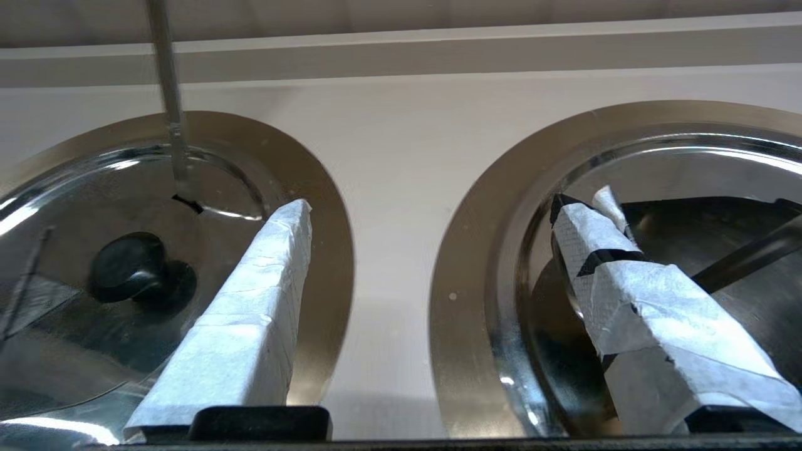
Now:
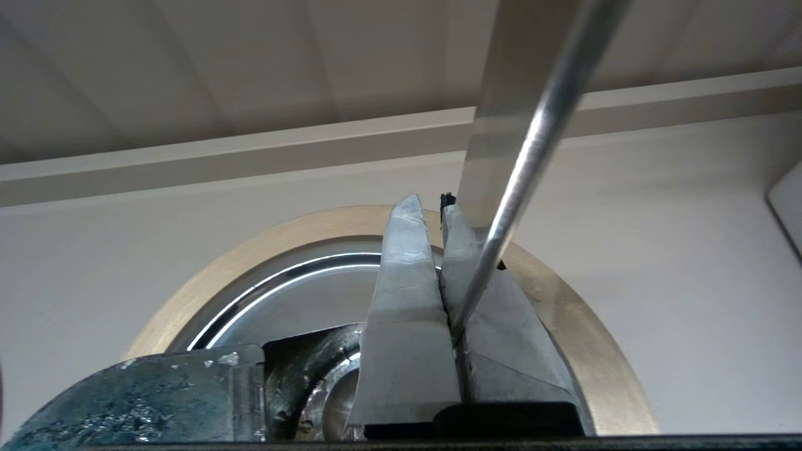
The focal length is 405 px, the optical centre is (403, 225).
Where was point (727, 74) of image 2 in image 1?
out of view
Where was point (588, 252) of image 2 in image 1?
out of view
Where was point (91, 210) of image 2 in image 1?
[423, 92]
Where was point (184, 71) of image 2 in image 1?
out of view
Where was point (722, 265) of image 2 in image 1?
out of view
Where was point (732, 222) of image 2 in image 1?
out of view
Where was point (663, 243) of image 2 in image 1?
out of view
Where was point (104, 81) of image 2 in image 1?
out of view
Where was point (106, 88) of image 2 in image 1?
out of view
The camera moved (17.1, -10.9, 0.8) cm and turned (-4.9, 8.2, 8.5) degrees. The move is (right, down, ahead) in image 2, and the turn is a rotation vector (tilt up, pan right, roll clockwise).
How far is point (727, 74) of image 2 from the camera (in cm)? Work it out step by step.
Match in image 1: out of view, so can't triangulate
Depth by eye ≈ 27.2 cm
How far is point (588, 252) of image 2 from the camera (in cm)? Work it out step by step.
Match in image 1: out of view, so can't triangulate
Depth by eye ≈ 24.3 cm
